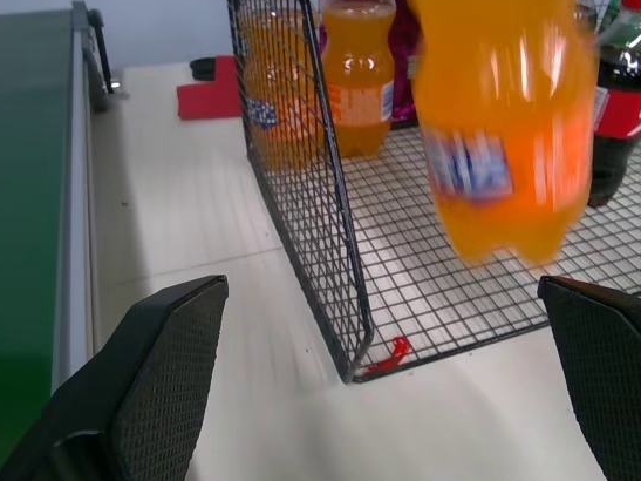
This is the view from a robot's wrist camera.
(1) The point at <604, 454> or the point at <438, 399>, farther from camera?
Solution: point at <438, 399>
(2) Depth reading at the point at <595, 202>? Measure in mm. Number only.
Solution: 356
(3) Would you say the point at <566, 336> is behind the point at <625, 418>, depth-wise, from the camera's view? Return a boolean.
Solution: true
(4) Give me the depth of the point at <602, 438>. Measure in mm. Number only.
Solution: 76
